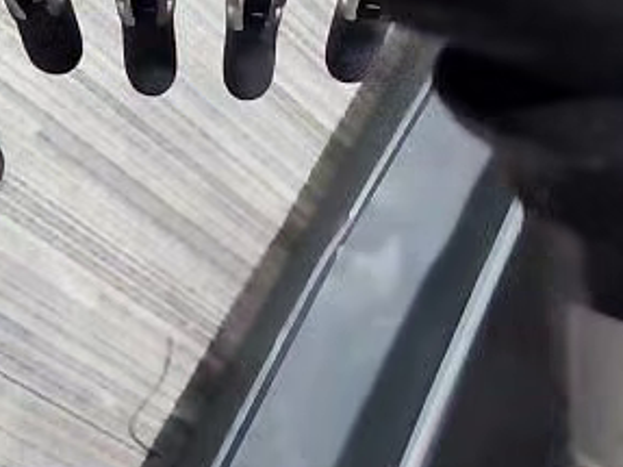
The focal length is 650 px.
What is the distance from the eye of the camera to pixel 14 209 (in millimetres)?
549

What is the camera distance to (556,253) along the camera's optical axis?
82 mm

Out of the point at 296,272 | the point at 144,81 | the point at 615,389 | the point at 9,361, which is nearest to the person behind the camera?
the point at 615,389

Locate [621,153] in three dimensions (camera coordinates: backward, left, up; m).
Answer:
(-0.067, -0.029, 0.008)

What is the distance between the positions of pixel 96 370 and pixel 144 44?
47.3 centimetres

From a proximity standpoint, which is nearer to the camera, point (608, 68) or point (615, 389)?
point (608, 68)

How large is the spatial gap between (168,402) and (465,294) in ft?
1.00

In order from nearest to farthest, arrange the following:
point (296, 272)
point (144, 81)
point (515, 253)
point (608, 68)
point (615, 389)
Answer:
point (608, 68) → point (615, 389) → point (144, 81) → point (296, 272) → point (515, 253)

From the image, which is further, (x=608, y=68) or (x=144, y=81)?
(x=144, y=81)

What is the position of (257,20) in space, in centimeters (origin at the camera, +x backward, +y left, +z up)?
(-16.7, 1.4, 5.4)

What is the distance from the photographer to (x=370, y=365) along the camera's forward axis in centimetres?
59.1

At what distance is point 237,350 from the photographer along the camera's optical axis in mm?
640

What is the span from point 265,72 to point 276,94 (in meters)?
0.53

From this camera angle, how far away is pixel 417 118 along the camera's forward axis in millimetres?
637

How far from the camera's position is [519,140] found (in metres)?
0.07

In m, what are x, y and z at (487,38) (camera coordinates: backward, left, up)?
(-0.068, -0.017, 0.019)

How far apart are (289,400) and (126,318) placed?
0.17 meters

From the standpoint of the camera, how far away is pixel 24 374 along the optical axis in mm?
547

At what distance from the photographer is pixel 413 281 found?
624mm

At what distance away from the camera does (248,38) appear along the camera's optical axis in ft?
0.57

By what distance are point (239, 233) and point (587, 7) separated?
623mm

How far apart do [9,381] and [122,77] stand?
0.29 m
